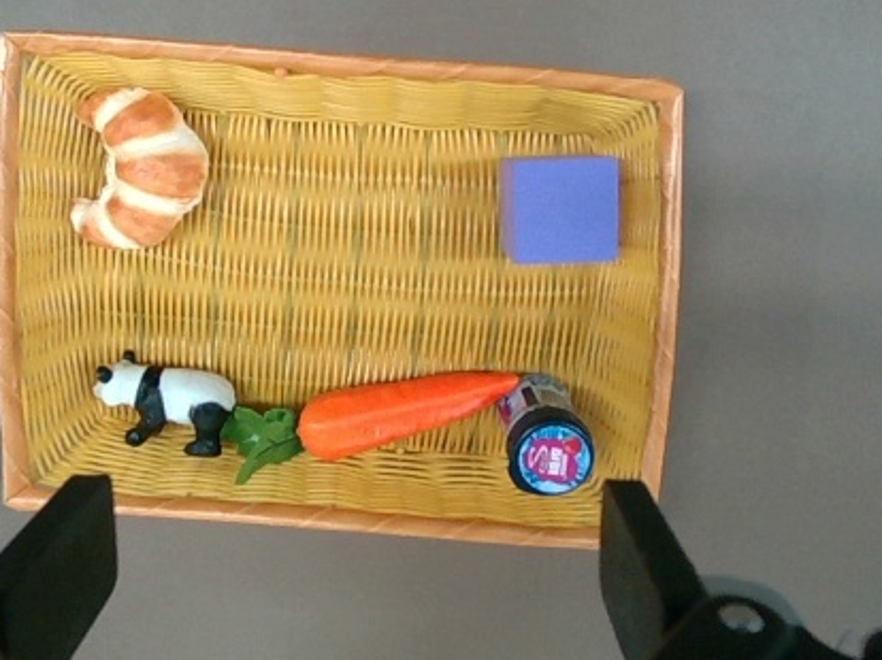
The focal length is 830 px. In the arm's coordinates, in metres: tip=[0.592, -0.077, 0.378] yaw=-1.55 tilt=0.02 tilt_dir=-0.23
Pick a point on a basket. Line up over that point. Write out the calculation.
Basket: at (339, 260)
Going straight down, the gripper lands at: (391, 272)
Error right in the picture ≈ -0.034 m
Error up in the picture ≈ 0.009 m
Picture right, in the arm's axes = (cos(yaw), sin(yaw)) = (cos(-1.55), sin(-1.55)) = (0.021, -1.000)
Picture up, in the arm's axes = (-sin(yaw), cos(yaw)) = (1.000, 0.021)
Move = error right × picture right + error up × picture up = -0.034 × (0.021, -1.000) + 0.009 × (1.000, 0.021) = (0.008, 0.034) m
New position = tip + move = (0.592, -0.077) + (0.008, 0.034) = (0.600, -0.043) m
Distance to move = √(0.008² + 0.034²) = 0.035 m
Already lined up (within 0.02 m)? 0.035 ≥ 0.02, so no
